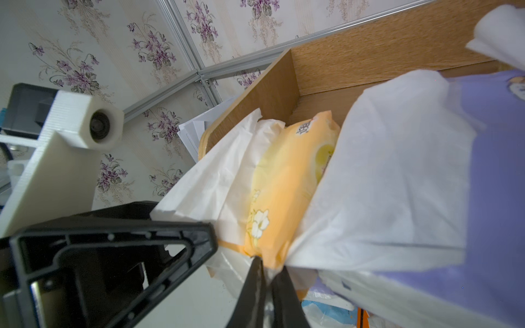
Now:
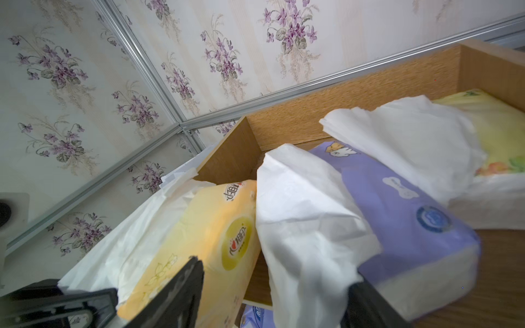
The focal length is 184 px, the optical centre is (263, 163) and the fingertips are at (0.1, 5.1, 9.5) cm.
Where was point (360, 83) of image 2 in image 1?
[451, 4]
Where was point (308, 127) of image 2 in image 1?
[364, 65]
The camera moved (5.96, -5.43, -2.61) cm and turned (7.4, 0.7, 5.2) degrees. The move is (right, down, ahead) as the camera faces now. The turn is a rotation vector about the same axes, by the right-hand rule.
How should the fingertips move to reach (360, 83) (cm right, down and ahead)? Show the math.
Match in image 1: (451, 4)
Lens distortion: small
Without the rotation = (451, 4) rotated by (-7.4, -0.7, -5.2) degrees = (416, 29)
Shift in x = 416 - 360 = 56 px
Pixels from centre = 416 - 263 = 153 px
Depth = (focal length · move right - pixels from centre · move ahead) / shift = (184 · 5.96 - 153 · (-2.61)) / 56 = (1096.64 - (-399.33)) / 56 = 1495.97 / 56 = 26.7 cm
Right of the camera ≈ 14.1 cm
Down from the camera ≈ -10.9 cm
Offset = (right, down, depth) - fingertips = (14.1, -10.9, 26.7) - (0.1, 5.1, 9.5) = (14.0, -16.0, 17.2) cm
Between the fingers? no
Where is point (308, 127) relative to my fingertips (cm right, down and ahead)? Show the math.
Match in image 1: (364, 65)
Lens distortion: small, but non-square pixels can throw off triangulation
Depth by eye ≈ 32.2 cm
Right of the camera ≈ 7.9 cm
Down from the camera ≈ -5.9 cm
Offset = (right, down, depth) - fingertips = (7.9, -5.9, 32.2) - (0.1, 5.1, 9.5) = (7.8, -11.0, 22.7) cm
Between the fingers? no
